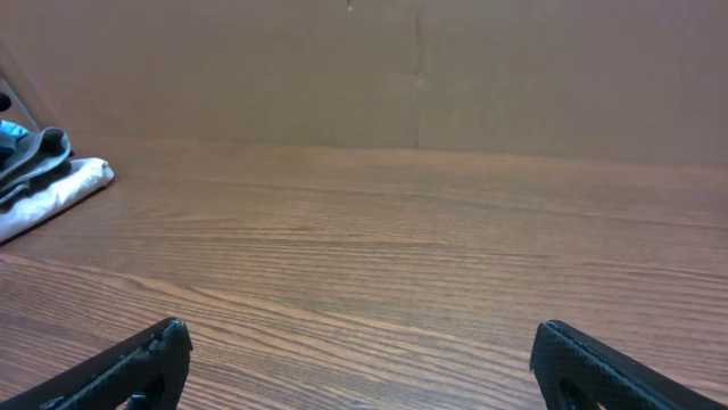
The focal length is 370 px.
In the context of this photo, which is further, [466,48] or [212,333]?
[466,48]

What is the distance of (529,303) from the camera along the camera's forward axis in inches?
12.75

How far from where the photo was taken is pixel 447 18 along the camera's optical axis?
0.512m

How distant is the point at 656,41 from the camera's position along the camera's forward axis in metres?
0.463

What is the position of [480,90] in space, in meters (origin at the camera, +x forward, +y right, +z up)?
(0.549, 0.179, 0.168)

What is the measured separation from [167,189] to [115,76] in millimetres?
334

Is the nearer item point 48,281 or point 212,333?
point 212,333

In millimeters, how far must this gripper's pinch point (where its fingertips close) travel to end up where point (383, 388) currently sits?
199

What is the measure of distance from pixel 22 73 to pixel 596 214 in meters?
1.099

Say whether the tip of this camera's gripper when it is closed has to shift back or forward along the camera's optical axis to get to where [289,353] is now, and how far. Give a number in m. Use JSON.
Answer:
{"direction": "forward", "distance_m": 0.203}

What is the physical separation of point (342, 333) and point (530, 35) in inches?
17.93

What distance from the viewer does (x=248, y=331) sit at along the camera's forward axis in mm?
318

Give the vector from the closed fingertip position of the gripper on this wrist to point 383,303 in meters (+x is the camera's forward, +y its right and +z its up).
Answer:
(0.242, 0.021, -0.056)

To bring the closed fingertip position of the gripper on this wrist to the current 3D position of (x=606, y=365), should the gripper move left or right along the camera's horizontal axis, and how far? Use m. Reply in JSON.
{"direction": "right", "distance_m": 0.046}

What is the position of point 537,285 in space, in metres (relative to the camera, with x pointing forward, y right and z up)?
(0.342, 0.165, -0.076)

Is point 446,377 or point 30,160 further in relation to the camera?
point 30,160

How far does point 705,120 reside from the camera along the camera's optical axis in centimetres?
49.1

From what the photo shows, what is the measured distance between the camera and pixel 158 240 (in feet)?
1.462

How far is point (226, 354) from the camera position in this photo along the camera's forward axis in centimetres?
29.9

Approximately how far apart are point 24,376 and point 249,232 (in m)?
0.229

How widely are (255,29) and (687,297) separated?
25.32 inches

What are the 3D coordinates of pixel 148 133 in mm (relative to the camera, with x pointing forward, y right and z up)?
(772, -447, 146)

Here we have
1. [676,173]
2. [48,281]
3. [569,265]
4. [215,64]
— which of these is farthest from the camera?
[215,64]

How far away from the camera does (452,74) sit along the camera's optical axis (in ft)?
1.801

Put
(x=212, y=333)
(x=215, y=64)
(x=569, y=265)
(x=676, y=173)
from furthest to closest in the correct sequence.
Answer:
(x=215, y=64) → (x=676, y=173) → (x=569, y=265) → (x=212, y=333)

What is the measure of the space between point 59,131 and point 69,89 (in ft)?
1.081

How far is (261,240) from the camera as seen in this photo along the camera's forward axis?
43.2cm
